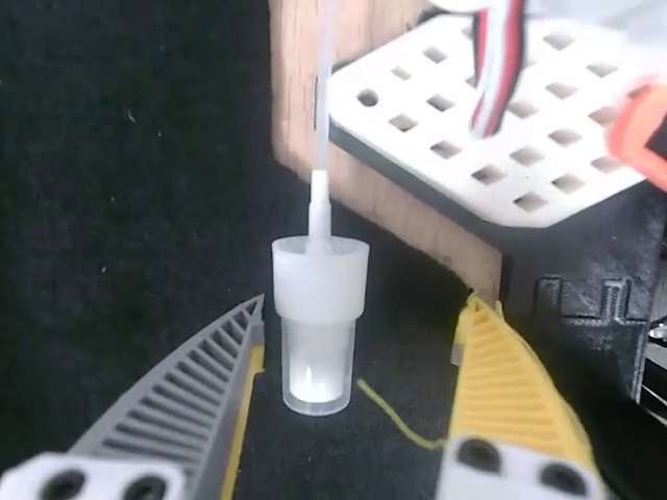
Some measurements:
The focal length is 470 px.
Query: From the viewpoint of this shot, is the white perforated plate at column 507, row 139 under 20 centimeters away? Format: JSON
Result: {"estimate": true}
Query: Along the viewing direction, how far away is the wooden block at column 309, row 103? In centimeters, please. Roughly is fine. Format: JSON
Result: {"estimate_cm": 13}
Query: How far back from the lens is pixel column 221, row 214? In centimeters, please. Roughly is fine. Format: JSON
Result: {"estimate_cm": 13}
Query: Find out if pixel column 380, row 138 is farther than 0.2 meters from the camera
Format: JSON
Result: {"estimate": false}
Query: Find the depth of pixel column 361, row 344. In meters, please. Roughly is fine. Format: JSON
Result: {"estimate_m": 0.14}
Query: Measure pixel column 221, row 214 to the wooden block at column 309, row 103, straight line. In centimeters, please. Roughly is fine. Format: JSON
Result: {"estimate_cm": 4}
